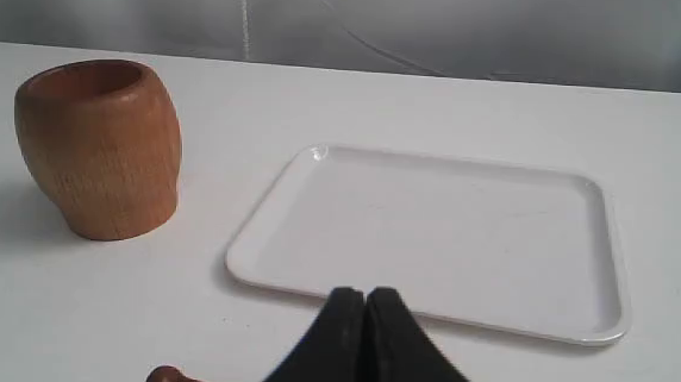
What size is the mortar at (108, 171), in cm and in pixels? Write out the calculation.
Actual span: about 13.5 cm
Edge pixels: (79, 62), (127, 238)
Span in pixels = sqrt((127 - 79)^2 + (238 - 62)^2) = 182 px
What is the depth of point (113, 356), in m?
0.346
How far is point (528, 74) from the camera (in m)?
0.788
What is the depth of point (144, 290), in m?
0.393
